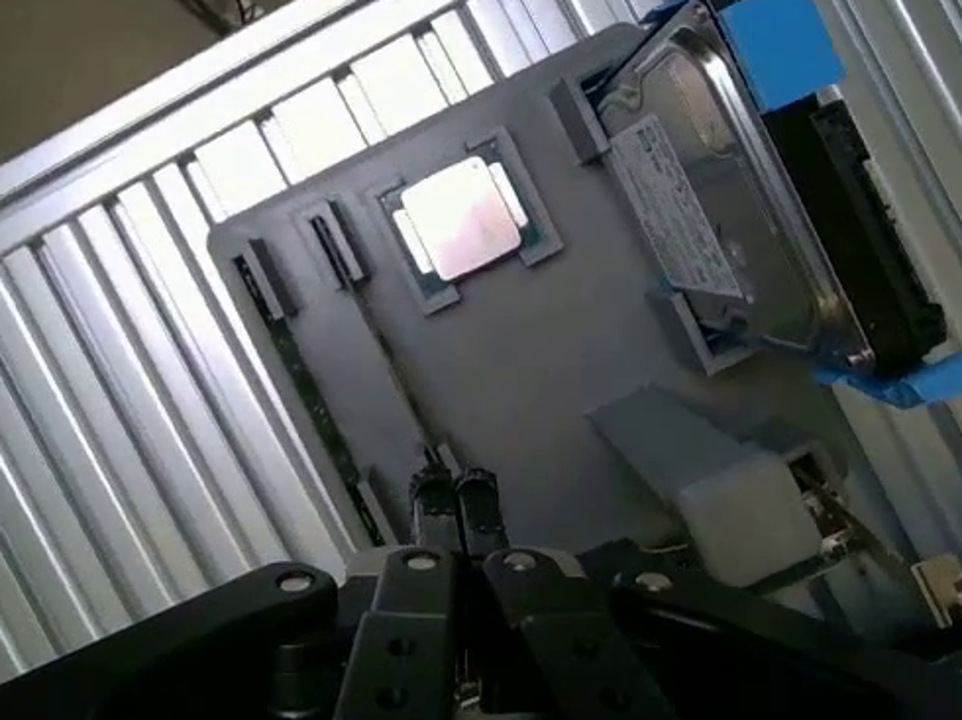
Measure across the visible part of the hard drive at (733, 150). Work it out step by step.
Physical span ≈ 9.8 cm
Endpoints: (668, 20), (842, 367)
Apparent span = √((842 − 668)² + (367 − 20)²) = 388 px
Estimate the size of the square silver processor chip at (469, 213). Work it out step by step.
Physical span ≈ 4.8 cm
Endpoints: (407, 245), (512, 193)
Apparent span = √((512 − 407)² + (245 − 193)²) = 117 px
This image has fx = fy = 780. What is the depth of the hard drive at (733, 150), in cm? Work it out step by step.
Depth = focal length × physical span ÷ apparent span = 780 × 9.8 ÷ 388 = 19.7 cm
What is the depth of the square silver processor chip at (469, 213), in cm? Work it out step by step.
Depth = focal length × physical span ÷ apparent span = 780 × 4.8 ÷ 117 = 32.0 cm
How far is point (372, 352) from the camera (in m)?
0.329
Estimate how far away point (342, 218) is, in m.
0.324
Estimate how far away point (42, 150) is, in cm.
34.4
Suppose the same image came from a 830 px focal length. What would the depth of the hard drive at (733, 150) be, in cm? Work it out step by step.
Depth = focal length × physical span ÷ apparent span = 830 × 9.8 ÷ 388 = 21.0 cm
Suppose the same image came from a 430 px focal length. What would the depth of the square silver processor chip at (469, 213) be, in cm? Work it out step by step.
Depth = focal length × physical span ÷ apparent span = 430 × 4.8 ÷ 117 = 17.6 cm
